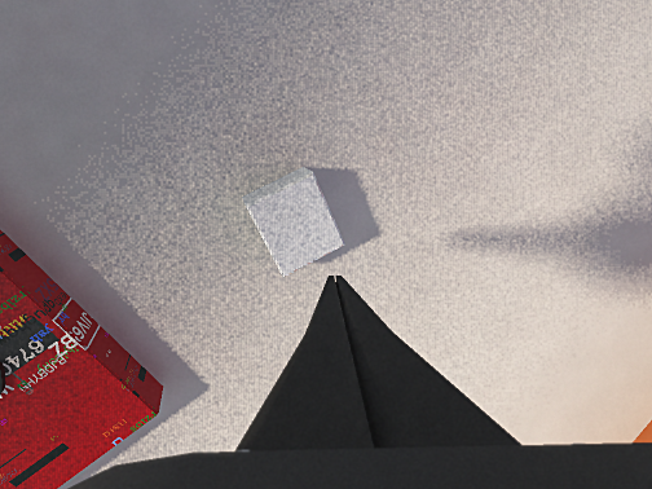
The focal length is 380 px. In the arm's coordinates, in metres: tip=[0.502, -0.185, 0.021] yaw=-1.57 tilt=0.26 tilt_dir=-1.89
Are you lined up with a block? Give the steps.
Block: pixel (294, 220)
Going straight down, the gripper lands at: (306, 244)
Gap right in the picture ≈ -0.006 m
Gap up in the picture ≈ 0.014 m
Picture right, in the arm's axes = (cos(yaw), sin(yaw)) = (cos(-1.57), sin(-1.57)) = (0.001, -1.000)
Picture up, in the arm's axes = (-sin(yaw), cos(yaw)) = (1.000, 0.001)
Move = gap right * picture right + gap up * picture up = -0.006 * (0.001, -1.000) + 0.014 * (1.000, 0.001) = (0.014, 0.006) m
Goal = tip + move = (0.502, -0.185) + (0.014, 0.006) = (0.516, -0.179) m
Distance to move = sqrt(0.014^2 + 0.006^2) = 0.015 m
Lined up (within 0.02 m)? 0.015 < 0.02, so yes
